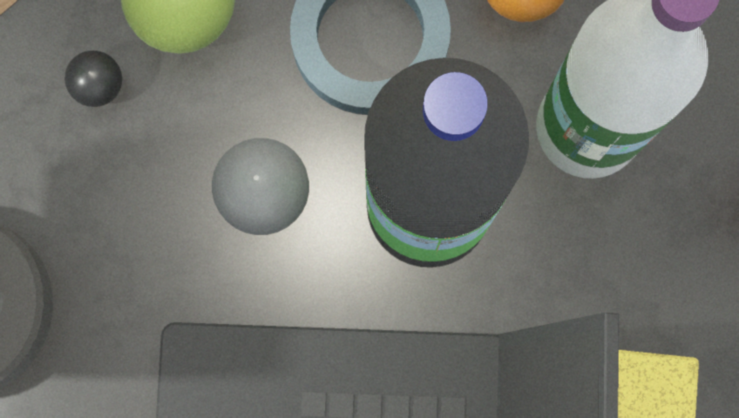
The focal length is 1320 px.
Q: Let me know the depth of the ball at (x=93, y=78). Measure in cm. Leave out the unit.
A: 90.6
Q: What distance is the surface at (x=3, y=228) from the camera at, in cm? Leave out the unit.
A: 89.6
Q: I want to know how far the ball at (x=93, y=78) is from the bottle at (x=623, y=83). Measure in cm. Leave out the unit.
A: 37.6
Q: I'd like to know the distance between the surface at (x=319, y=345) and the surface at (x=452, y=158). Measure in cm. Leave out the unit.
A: 28.8
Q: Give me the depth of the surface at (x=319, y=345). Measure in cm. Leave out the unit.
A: 90.4
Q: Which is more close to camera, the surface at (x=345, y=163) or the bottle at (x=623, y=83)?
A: bottle at (x=623, y=83)
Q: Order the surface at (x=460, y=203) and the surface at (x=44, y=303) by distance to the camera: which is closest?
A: surface at (x=460, y=203)
